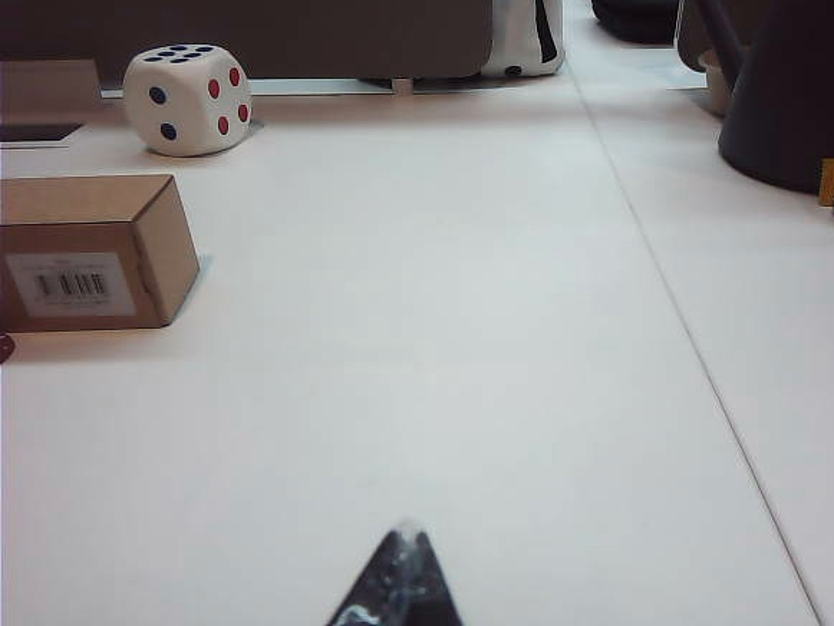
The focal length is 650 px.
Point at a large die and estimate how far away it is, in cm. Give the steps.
Position in the image: (185, 98)
Endpoints: (187, 45), (187, 157)
Apparent span = 157 − 45 = 112 px
Real span ≈ 10.0 cm
Distance from the camera = focal length × real span ÷ apparent span = 650 × 10.0 ÷ 112 = 58.0 cm
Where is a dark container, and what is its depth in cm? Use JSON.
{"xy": [827, 61], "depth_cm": 45.6}
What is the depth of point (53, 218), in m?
0.340
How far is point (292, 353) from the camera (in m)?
0.348
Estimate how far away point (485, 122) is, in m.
0.652
